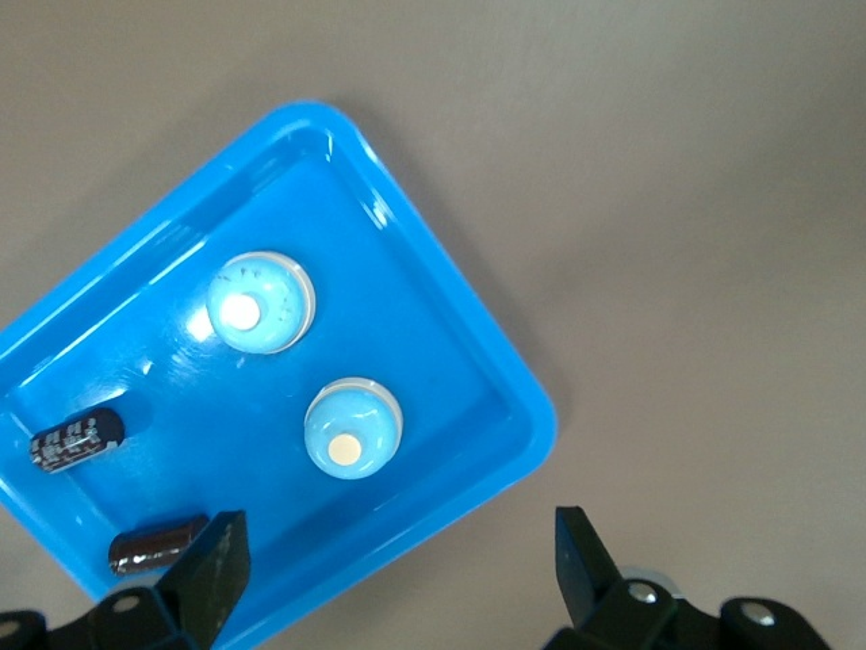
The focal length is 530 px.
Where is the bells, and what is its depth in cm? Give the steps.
Location: (260, 302)
Opposite edges: (207, 303), (314, 303)
Apparent span = 314 - 207 = 107 px
Real span ≈ 6.2 cm
Distance from the camera = focal length * real span / apparent span = 530 * 6.2 / 107 = 30.7 cm
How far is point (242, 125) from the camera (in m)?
0.322
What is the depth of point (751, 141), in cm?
31.8
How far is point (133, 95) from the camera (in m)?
0.320
